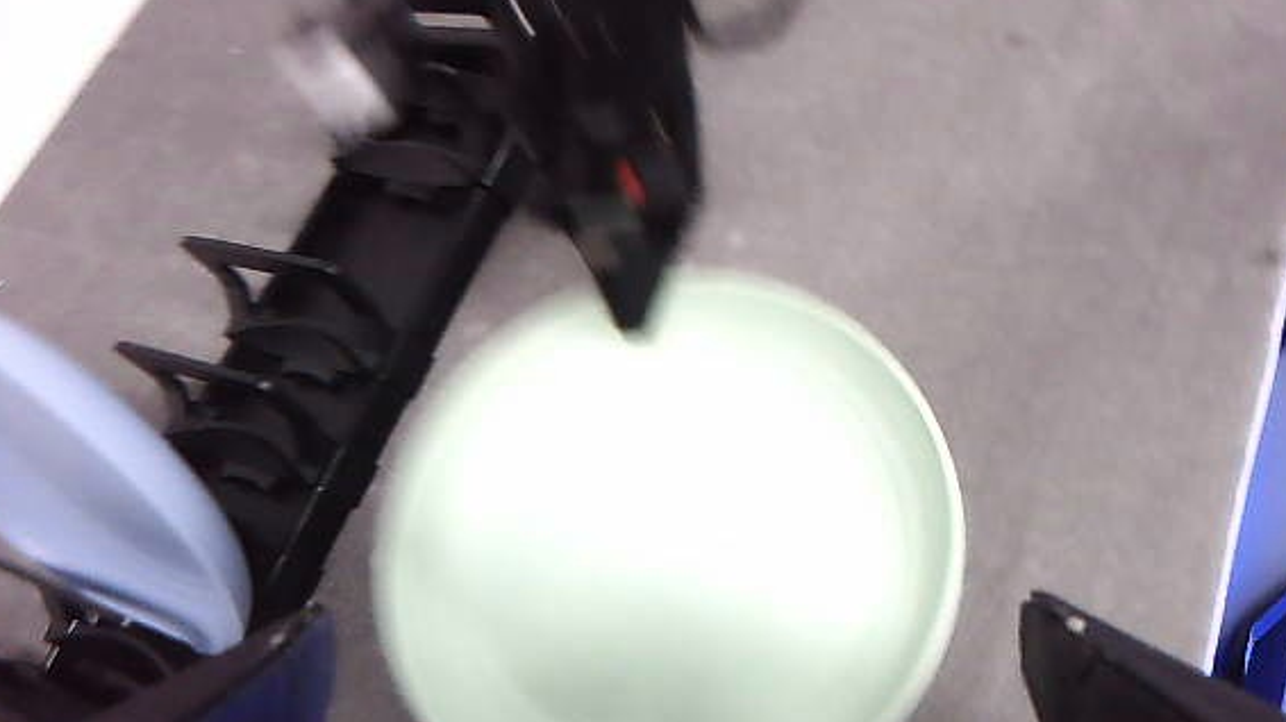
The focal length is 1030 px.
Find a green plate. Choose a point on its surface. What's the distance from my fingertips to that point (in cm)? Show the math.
Where the fingertips would meet: pixel (680, 631), depth ≈ 13.3 cm
Green plate: pixel (671, 548), depth ≈ 35.3 cm
Ahead = object depth − fingertip depth = 35.3 − 13.3 = 22.0 cm
Right of the fingertips ≈ -0.3 cm
Down from the fingertips ≈ 1.6 cm
Straight-line distance = √(ahead² + right² + down²) = √(22.0² + (-0.3)² + 1.6²) = 22.1 cm
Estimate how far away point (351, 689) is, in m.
0.449
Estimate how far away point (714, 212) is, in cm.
49.2
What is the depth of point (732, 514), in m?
0.351
